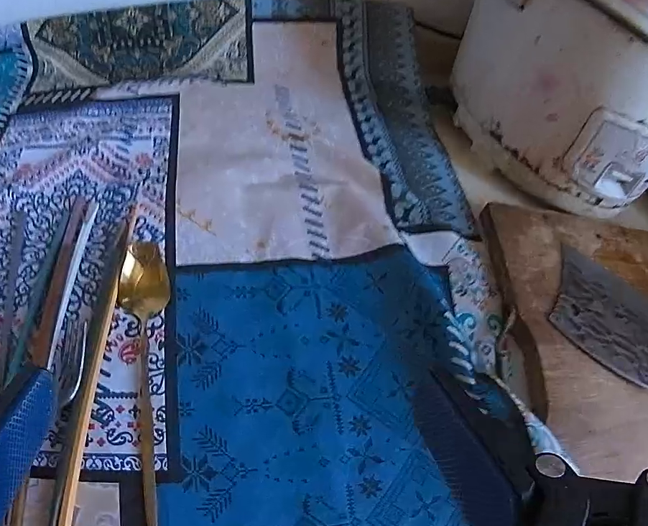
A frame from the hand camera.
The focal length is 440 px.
Which of pixel 550,201 and pixel 137,322 is at the front, depth-wise?
A) pixel 550,201 B) pixel 137,322
-> B
Could you estimate how far the white rice cooker seen at 582,63 is from the camera?
A) 263 millimeters B) 153 millimeters
-> A
Need depth of the gold spoon seen at 144,279 from the camera.
A) 375 millimeters B) 529 millimeters C) 266 millimeters
-> C
Am I right that pixel 50,296 is closer to the camera than pixel 55,440, or not?
A) Yes B) No
-> B
From where the camera stands, is pixel 407,12 or pixel 83,398 closer?
A) pixel 407,12 B) pixel 83,398
-> B
